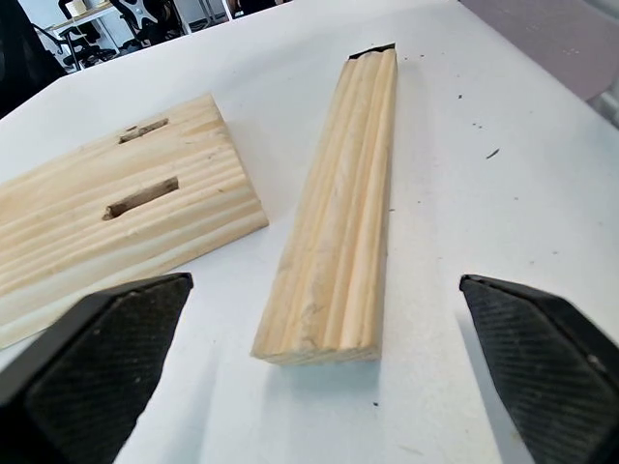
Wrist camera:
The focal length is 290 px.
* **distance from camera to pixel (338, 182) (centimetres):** 14.3
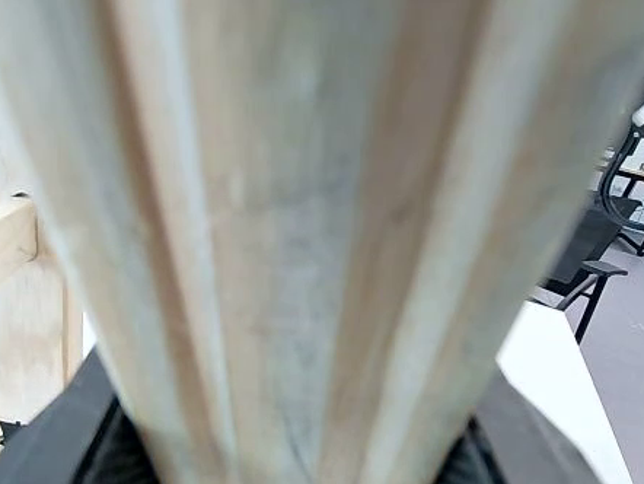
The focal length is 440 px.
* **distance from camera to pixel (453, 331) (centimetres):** 5.3
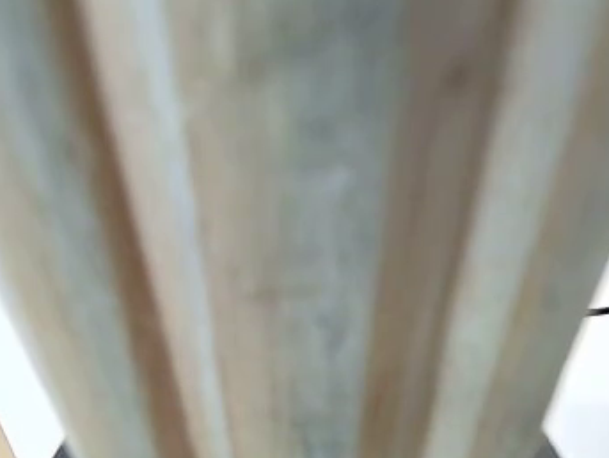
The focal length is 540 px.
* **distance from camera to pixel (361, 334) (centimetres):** 4.6
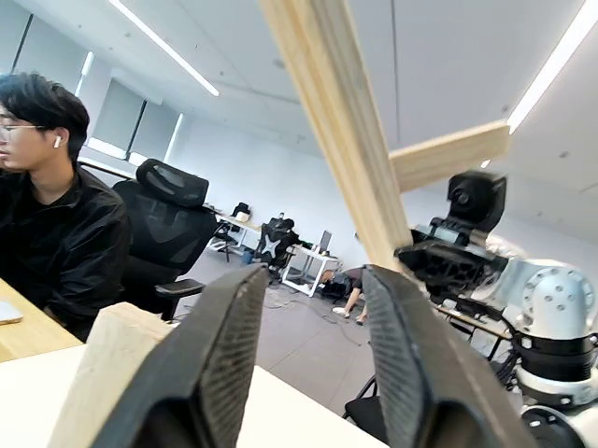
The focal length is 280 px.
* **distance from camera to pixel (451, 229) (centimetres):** 24.8
